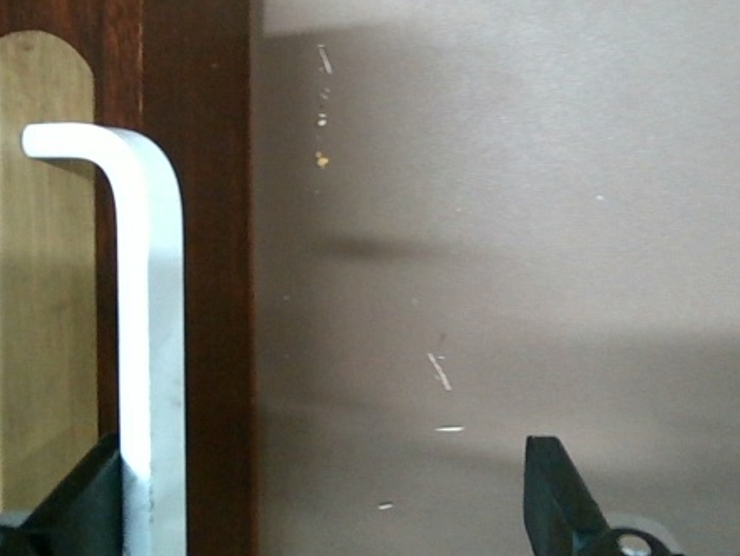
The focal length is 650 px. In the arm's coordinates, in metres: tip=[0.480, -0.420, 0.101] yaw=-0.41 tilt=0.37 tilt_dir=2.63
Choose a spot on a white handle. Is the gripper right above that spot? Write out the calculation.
White handle: at (134, 164)
Spot straight below the gripper: (449, 341)
Offset right in the picture: about -0.026 m
Offset up in the picture: about 0.073 m
Picture right, in the arm's axes = (cos(yaw), sin(yaw)) = (cos(-0.41), sin(-0.41)) = (0.917, -0.399)
Picture up, in the arm's axes = (-sin(yaw), cos(yaw)) = (0.399, 0.917)
Move = offset right * picture right + offset up * picture up = -0.026 * (0.917, -0.399) + 0.073 * (0.399, 0.917) = (0.005, 0.077) m
New position = tip + move = (0.480, -0.420) + (0.005, 0.077) = (0.485, -0.343) m
Length of the move = sqrt(0.005^2 + 0.077^2) = 0.077 m
Lined up (within 0.02 m)? 0.077 >= 0.02, so no
